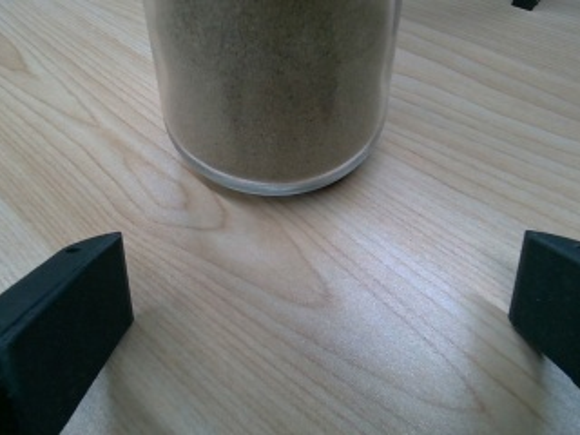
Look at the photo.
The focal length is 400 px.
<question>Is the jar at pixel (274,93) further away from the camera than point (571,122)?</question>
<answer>no</answer>
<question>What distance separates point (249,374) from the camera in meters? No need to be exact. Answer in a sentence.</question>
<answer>The estimated depth of point (249,374) from the camera is 0.08 m.</answer>
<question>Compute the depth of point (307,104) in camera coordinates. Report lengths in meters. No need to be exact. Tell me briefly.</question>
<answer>Point (307,104) has a depth from the camera of 0.08 m.</answer>
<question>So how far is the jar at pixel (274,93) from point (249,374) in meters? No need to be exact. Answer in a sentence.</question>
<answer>The segment joining the jar at pixel (274,93) and point (249,374) has a length of 0.06 m.</answer>
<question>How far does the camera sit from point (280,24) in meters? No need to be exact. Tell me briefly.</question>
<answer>The depth of point (280,24) is 0.07 m.</answer>
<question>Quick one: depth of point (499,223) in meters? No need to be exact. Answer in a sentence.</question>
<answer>The distance from the camera to point (499,223) comes out to 0.10 m.</answer>
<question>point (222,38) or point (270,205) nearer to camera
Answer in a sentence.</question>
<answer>Of point (270,205) and point (222,38), the one nearer the lens is point (222,38).</answer>
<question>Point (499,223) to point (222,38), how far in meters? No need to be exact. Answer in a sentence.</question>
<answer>The actual distance between point (499,223) and point (222,38) is close to 0.08 m.</answer>
